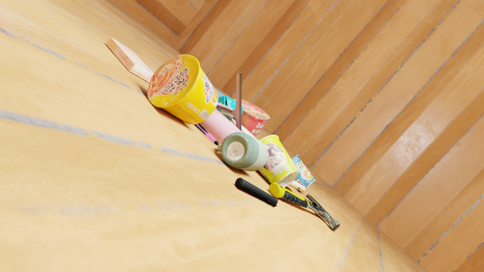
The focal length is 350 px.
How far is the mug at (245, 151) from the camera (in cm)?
81.0
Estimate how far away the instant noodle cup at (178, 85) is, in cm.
79.3
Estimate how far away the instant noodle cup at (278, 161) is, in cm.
96.3
